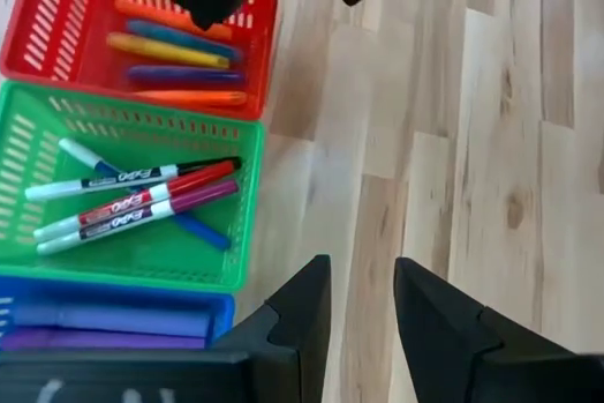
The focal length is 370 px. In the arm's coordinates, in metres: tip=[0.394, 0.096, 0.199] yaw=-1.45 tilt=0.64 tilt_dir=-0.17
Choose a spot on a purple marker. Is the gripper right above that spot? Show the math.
Purple marker: pixel (190, 200)
Where the gripper would land: (299, 297)
Gap right in the picture ≈ -0.081 m
Gap up in the picture ≈ 0.064 m
Picture right, in the arm's axes = (cos(yaw), sin(yaw)) = (cos(-1.45), sin(-1.45)) = (0.121, -0.993)
Picture up, in the arm's axes = (-sin(yaw), cos(yaw)) = (0.993, 0.121)
Move = gap right * picture right + gap up * picture up = -0.081 * (0.121, -0.993) + 0.064 * (0.993, 0.121) = (0.054, 0.088) m
New position = tip + move = (0.394, 0.096) + (0.054, 0.088) = (0.448, 0.184) m
Length of the move = sqrt(0.054^2 + 0.088^2) = 0.103 m
Lined up (within 0.02 m)? 0.103 >= 0.02, so no
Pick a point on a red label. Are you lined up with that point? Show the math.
Red label: pixel (137, 200)
Where the gripper would land: (299, 297)
Gap right in the picture ≈ -0.114 m
Gap up in the picture ≈ 0.062 m
Picture right, in the arm's axes = (cos(yaw), sin(yaw)) = (cos(-1.45), sin(-1.45)) = (0.121, -0.993)
Picture up, in the arm's axes = (-sin(yaw), cos(yaw)) = (0.993, 0.121)
Move = gap right * picture right + gap up * picture up = -0.114 * (0.121, -0.993) + 0.062 * (0.993, 0.121) = (0.048, 0.121) m
New position = tip + move = (0.394, 0.096) + (0.048, 0.121) = (0.442, 0.217) m
Length of the move = sqrt(0.048^2 + 0.121^2) = 0.130 m
Lined up (within 0.02 m)? 0.130 >= 0.02, so no
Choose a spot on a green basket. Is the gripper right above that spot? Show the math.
Green basket: pixel (142, 134)
Where the gripper would land: (299, 297)
Gap right in the picture ≈ -0.118 m
Gap up in the picture ≈ 0.112 m
Picture right, in the arm's axes = (cos(yaw), sin(yaw)) = (cos(-1.45), sin(-1.45)) = (0.121, -0.993)
Picture up, in the arm's axes = (-sin(yaw), cos(yaw)) = (0.993, 0.121)
Move = gap right * picture right + gap up * picture up = -0.118 * (0.121, -0.993) + 0.112 * (0.993, 0.121) = (0.097, 0.131) m
New position = tip + move = (0.394, 0.096) + (0.097, 0.131) = (0.491, 0.227) m
Length of the move = sqrt(0.097^2 + 0.131^2) = 0.163 m
Lined up (within 0.02 m)? 0.163 >= 0.02, so no
